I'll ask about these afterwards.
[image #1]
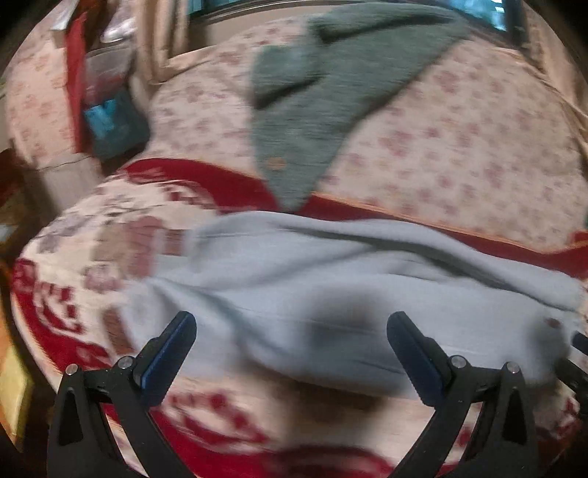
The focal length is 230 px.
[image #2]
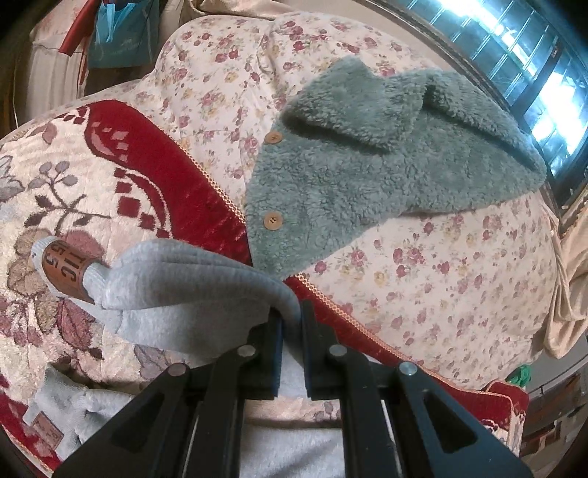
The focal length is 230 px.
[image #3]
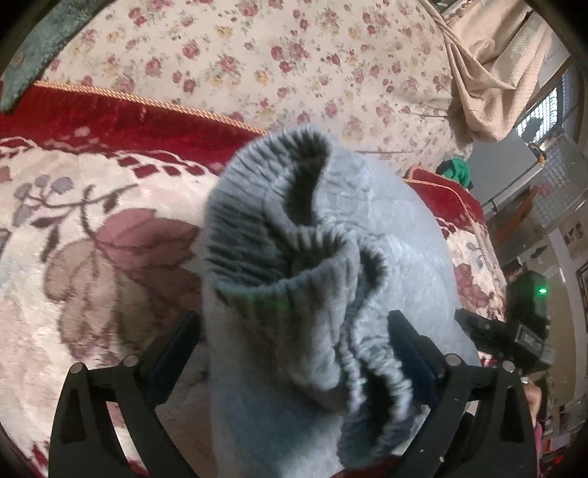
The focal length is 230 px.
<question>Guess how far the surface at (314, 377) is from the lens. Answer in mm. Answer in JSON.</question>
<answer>{"answer_mm": 76}</answer>
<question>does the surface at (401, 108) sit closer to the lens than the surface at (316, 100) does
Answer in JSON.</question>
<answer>{"answer": false}</answer>
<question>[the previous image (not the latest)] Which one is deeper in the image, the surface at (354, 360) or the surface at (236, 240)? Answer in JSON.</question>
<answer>{"answer": "surface at (236, 240)"}</answer>
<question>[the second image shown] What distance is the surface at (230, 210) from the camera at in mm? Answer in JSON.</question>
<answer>{"answer_mm": 340}</answer>
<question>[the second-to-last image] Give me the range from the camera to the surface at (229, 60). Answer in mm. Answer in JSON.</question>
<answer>{"answer_mm": 301}</answer>
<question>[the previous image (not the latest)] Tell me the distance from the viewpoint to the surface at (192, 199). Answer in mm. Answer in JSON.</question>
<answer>{"answer_mm": 313}</answer>
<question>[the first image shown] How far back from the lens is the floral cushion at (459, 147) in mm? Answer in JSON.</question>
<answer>{"answer_mm": 345}</answer>
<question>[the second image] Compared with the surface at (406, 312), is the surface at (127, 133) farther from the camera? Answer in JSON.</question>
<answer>{"answer": false}</answer>
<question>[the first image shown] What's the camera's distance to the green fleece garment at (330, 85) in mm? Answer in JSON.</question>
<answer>{"answer_mm": 340}</answer>
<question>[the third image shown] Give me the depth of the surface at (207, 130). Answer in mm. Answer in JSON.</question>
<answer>{"answer_mm": 275}</answer>
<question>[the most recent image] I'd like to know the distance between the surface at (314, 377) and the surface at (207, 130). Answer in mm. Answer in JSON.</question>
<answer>{"answer_mm": 321}</answer>
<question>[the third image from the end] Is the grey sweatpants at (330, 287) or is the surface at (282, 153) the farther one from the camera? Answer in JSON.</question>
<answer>{"answer": "surface at (282, 153)"}</answer>
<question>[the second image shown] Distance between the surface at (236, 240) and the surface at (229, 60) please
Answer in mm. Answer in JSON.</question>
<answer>{"answer_mm": 338}</answer>
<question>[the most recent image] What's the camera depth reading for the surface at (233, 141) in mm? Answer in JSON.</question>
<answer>{"answer_mm": 298}</answer>
